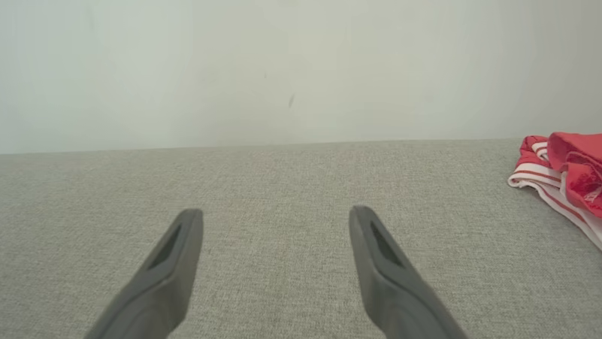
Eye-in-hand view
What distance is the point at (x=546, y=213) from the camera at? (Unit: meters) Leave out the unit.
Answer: 0.23
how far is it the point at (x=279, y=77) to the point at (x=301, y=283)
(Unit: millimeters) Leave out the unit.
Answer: 373
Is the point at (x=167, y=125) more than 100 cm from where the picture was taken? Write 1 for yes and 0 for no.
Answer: 0
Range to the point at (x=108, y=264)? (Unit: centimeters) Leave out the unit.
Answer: 22
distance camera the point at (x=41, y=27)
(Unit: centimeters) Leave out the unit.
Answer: 53
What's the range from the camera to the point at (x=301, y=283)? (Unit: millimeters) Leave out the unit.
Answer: 192
